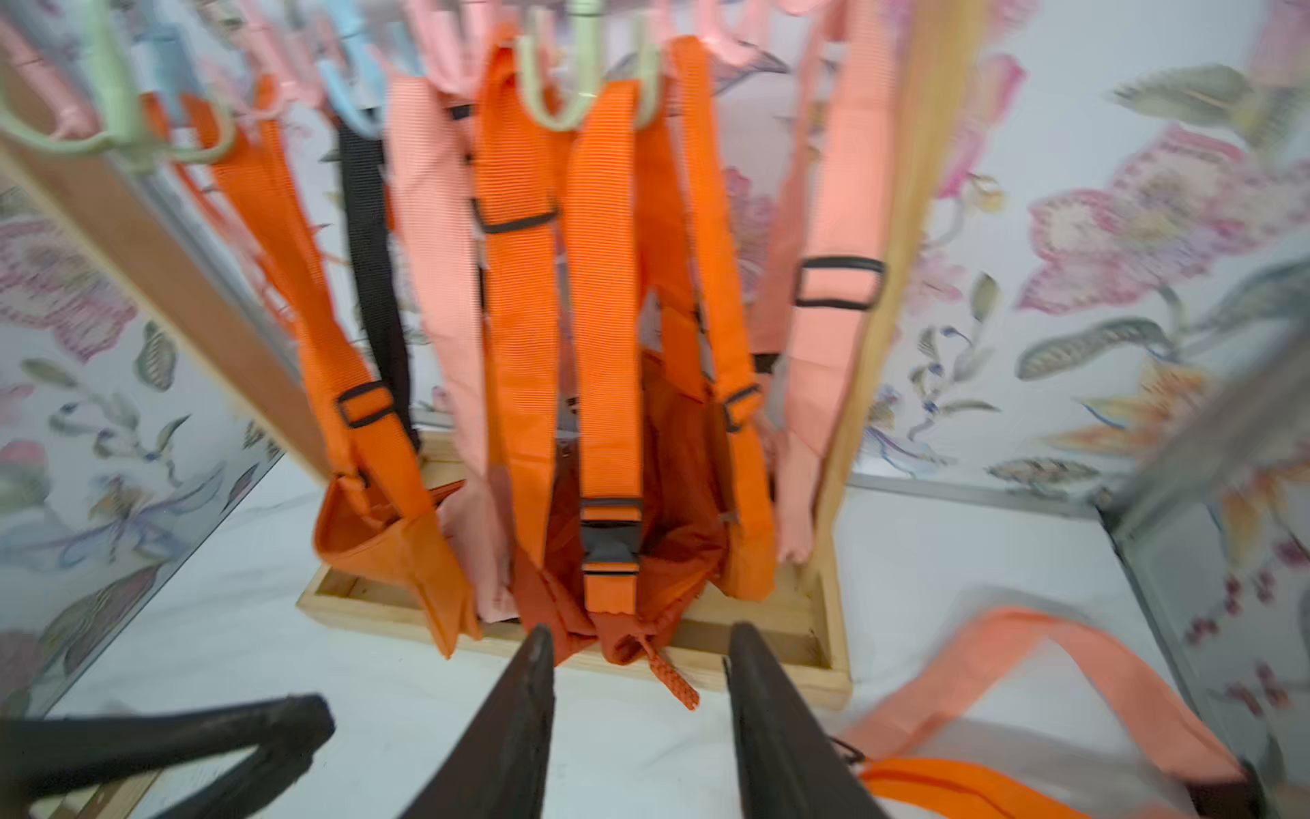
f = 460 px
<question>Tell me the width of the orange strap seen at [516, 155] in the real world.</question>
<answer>About 3.7 centimetres.</answer>
